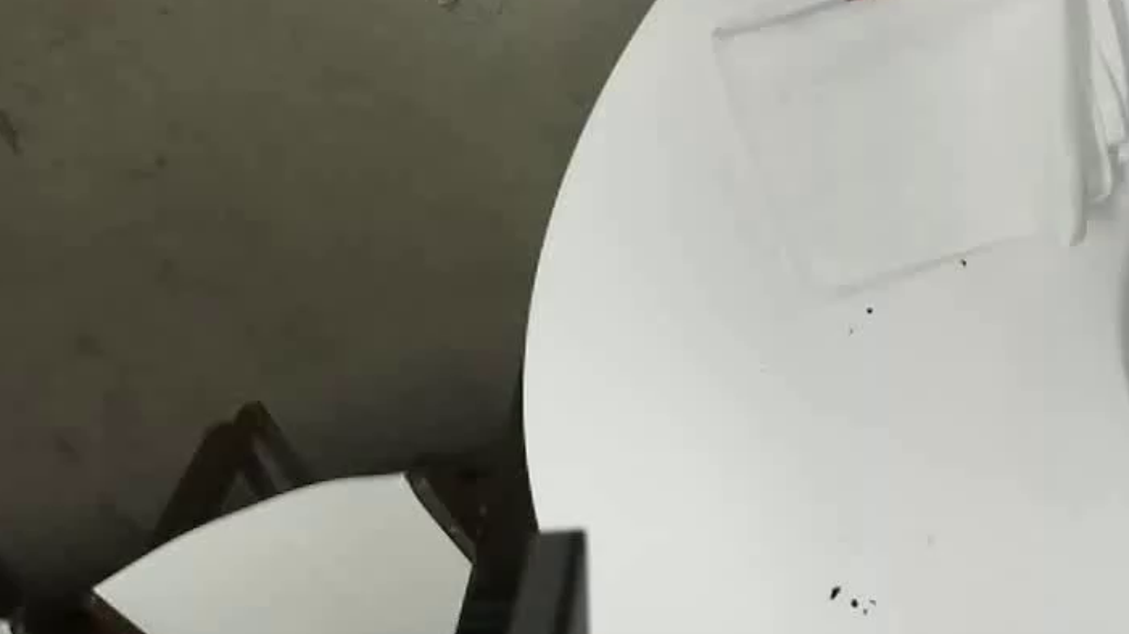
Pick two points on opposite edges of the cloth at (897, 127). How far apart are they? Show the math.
True size ≈ 18.5 cm
Edges: (763, 184), (1123, 33)
Apparent size = √((1123 - 763)² + (184 - 33)²) = 390 px
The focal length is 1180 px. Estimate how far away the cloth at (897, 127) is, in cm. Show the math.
Distance from the camera = focal length × true size / apparent size = 1180 × 18.5 / 390 = 56.0 cm
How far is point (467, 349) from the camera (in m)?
1.577
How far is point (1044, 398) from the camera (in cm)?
66.4
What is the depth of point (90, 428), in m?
1.729
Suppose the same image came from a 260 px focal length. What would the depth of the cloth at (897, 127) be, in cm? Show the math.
Distance from the camera = focal length × true size / apparent size = 260 × 18.5 / 390 = 12.3 cm
